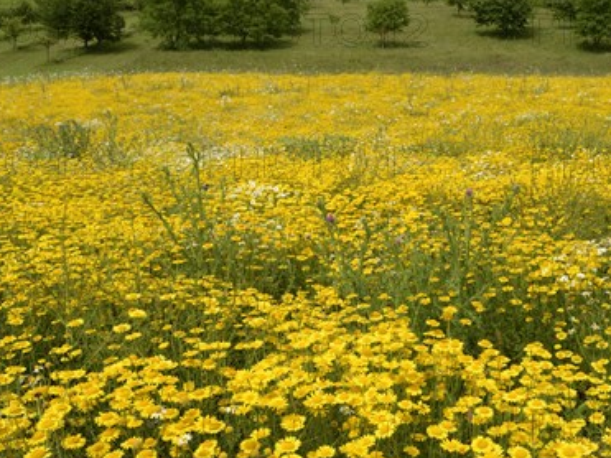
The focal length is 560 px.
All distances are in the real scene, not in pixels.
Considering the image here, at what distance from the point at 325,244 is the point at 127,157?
6.82 m

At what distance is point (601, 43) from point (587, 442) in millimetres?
57374

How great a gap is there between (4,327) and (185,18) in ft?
171

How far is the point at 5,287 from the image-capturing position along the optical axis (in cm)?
512

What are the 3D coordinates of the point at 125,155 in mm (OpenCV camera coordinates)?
(-3479, -1446, 11382)

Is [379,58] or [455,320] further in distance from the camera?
[379,58]

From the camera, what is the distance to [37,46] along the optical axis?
61.9m

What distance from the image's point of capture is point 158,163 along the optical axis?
1005cm

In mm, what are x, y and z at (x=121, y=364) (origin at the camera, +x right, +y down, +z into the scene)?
(-965, 716, 3125)

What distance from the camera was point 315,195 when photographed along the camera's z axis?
7.75 m

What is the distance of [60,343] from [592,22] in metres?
55.6

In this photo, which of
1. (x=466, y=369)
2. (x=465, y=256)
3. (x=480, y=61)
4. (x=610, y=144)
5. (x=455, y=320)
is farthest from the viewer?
(x=480, y=61)

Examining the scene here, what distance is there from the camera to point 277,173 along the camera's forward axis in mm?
8990

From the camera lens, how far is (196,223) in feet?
20.4

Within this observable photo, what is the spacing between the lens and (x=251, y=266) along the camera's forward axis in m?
5.27

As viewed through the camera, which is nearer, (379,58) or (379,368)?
(379,368)

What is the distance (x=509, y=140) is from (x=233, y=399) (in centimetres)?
997

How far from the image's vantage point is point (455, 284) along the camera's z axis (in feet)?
13.8

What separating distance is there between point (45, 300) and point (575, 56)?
172ft

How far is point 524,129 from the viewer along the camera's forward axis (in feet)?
39.9

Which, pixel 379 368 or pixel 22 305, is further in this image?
pixel 22 305

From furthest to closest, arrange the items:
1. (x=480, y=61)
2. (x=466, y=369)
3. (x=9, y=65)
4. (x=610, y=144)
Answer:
(x=9, y=65) > (x=480, y=61) > (x=610, y=144) > (x=466, y=369)

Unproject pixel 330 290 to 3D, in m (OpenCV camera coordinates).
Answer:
(0.19, 0.46, 4.24)
